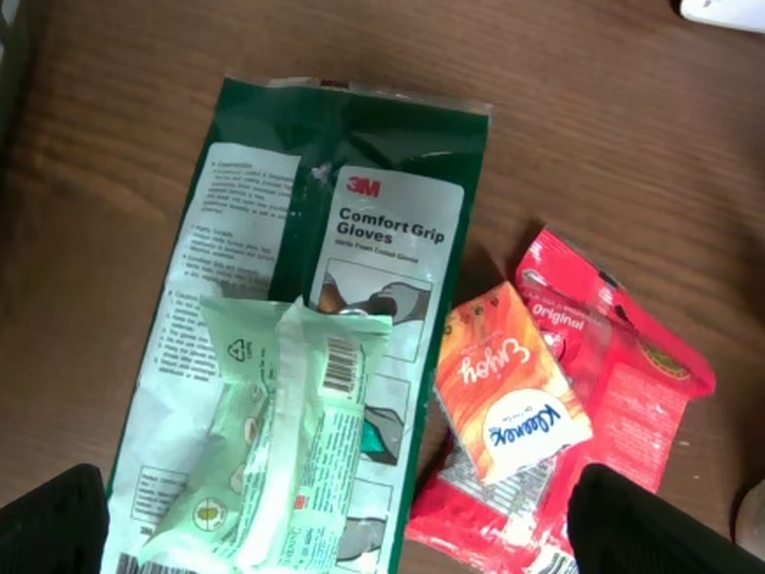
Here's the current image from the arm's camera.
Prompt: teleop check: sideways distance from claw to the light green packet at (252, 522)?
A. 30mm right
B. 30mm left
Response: B.

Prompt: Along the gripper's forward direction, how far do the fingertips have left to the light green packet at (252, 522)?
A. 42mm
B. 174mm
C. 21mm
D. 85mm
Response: D.

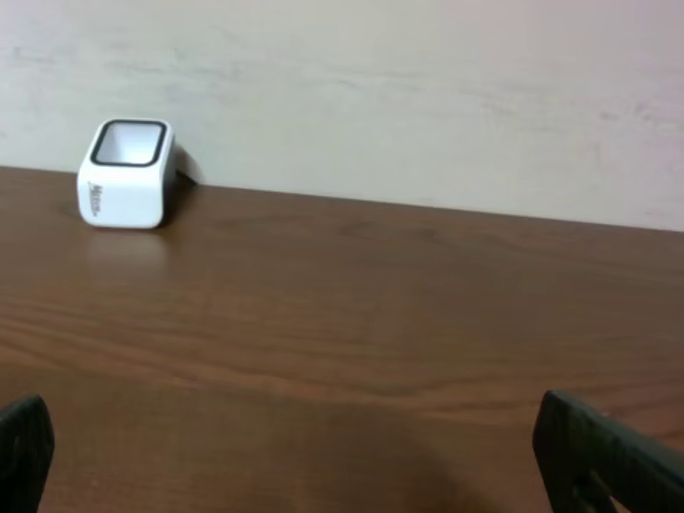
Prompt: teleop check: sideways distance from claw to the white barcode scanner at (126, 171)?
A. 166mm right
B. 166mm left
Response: B.

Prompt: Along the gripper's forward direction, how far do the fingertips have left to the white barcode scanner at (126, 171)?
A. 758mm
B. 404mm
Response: B.

